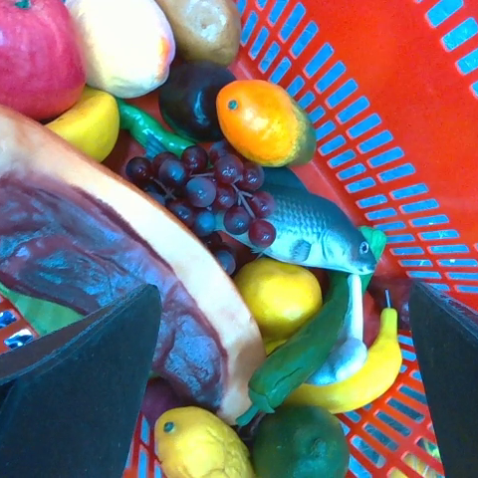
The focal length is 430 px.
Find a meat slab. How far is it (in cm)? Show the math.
Position in the image: (79, 239)
Endpoints: (74, 309), (148, 197)
Apparent span = √((148 − 74)² + (309 − 197)²) = 134 px
Real span ≈ 7.5 cm
Distance from the camera = focal length × real span / apparent span = 430 × 7.5 / 134 = 24.1 cm
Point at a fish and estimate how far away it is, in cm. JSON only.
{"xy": [309, 228], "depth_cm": 33.8}
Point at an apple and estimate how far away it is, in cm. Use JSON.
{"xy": [8, 45], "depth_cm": 22.2}
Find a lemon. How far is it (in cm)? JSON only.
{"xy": [279, 294], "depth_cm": 32.3}
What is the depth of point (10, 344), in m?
0.230
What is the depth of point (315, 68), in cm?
32.4
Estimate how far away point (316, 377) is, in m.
0.311
